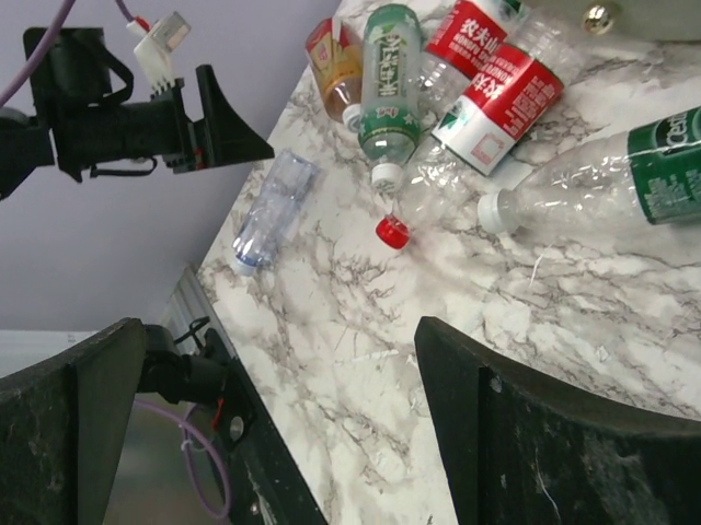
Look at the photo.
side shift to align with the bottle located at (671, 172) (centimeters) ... right by 21.7
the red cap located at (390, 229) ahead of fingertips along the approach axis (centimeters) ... 22.8
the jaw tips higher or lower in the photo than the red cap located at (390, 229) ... lower
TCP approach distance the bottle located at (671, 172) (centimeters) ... 12.5
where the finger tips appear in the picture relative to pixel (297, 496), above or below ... above
